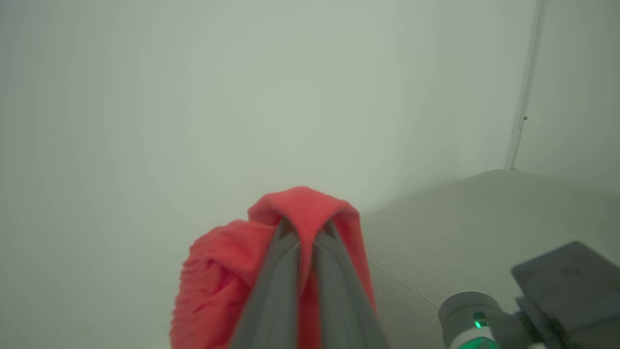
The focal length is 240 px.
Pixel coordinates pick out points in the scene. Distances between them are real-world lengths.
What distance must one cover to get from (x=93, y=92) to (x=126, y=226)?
27.5 centimetres

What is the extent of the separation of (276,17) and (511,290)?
73.4 centimetres

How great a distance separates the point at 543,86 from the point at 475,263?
1.093 m

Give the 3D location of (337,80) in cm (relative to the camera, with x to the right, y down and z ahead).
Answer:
(7.3, -29.8, 67.5)

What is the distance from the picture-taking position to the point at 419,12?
2.449 ft

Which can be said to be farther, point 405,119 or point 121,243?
point 405,119

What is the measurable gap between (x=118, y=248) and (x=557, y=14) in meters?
1.777

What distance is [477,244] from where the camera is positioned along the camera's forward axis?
0.537 metres

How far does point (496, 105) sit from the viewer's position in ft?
3.922

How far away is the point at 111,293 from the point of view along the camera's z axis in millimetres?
519

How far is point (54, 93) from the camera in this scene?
1.238 feet

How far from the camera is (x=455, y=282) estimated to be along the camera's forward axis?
442 mm

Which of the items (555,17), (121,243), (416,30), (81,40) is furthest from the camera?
(555,17)

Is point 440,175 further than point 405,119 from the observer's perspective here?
Yes

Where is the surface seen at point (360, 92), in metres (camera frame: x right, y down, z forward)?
(0.151, -0.286, 0.731)

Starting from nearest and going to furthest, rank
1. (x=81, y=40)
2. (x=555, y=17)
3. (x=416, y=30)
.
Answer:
(x=81, y=40), (x=416, y=30), (x=555, y=17)

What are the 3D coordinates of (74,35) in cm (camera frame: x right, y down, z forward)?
(-40.2, -25.2, 36.8)

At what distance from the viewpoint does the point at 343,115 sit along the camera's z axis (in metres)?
0.728

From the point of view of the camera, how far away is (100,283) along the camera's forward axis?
0.502m

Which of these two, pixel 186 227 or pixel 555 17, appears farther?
pixel 555 17

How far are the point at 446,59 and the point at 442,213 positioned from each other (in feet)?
2.012

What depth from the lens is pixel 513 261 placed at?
47.4cm

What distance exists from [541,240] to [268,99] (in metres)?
0.743
